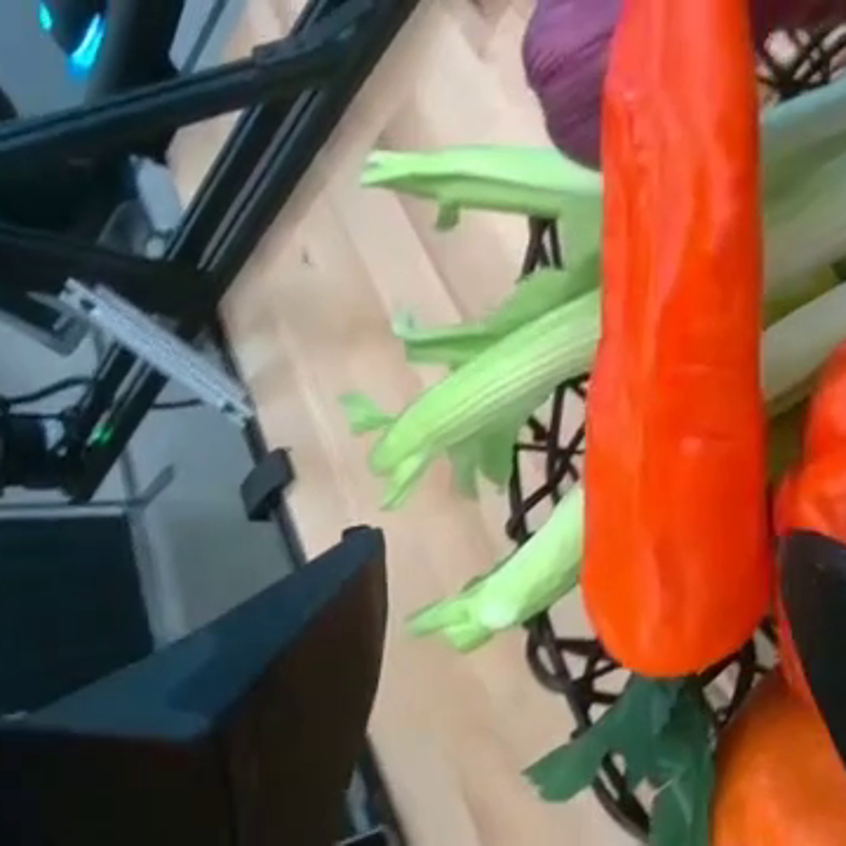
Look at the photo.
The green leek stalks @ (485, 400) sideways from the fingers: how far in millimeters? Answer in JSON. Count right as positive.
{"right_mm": -20}
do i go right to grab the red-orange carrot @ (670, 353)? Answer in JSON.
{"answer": true}
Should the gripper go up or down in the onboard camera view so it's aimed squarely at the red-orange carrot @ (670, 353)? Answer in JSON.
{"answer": "up"}
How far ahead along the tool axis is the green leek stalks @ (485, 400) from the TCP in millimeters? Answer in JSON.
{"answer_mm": 87}
